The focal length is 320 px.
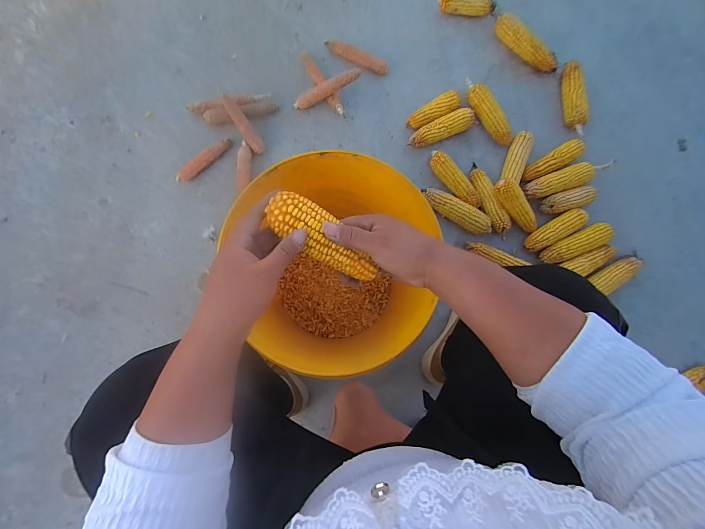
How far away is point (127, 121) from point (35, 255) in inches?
14.47

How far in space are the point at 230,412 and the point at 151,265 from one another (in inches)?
23.03

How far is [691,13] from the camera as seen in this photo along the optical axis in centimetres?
83.8

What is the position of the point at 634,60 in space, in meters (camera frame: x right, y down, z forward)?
(0.789, -0.571, 0.893)

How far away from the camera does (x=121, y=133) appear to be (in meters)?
0.765

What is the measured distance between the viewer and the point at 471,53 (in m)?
0.856

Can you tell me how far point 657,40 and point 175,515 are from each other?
1419 mm

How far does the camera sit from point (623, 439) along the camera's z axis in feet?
0.750

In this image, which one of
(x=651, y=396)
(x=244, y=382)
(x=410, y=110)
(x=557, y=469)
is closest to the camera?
(x=651, y=396)

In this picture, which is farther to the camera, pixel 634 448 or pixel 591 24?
pixel 591 24

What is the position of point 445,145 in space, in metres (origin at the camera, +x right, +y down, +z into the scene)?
(0.240, -0.306, 0.823)

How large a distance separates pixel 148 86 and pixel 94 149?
0.199m

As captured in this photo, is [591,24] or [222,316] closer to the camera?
[222,316]

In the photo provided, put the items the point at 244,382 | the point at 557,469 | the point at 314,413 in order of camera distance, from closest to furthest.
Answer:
1. the point at 557,469
2. the point at 244,382
3. the point at 314,413

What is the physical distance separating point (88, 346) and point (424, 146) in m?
0.889

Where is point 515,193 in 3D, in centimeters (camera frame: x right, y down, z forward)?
(35.9, -15.6, 70.3)

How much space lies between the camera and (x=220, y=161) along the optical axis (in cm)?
77.0

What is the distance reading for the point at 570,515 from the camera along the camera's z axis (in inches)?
7.11

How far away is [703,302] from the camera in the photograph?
69.9cm

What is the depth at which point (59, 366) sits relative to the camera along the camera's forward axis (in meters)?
0.686

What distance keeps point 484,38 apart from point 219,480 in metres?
1.095

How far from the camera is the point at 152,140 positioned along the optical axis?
2.537 ft

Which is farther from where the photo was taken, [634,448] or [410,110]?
[410,110]
